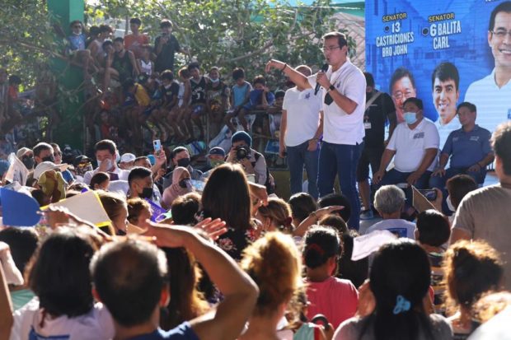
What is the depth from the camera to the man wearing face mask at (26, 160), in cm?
1185.2
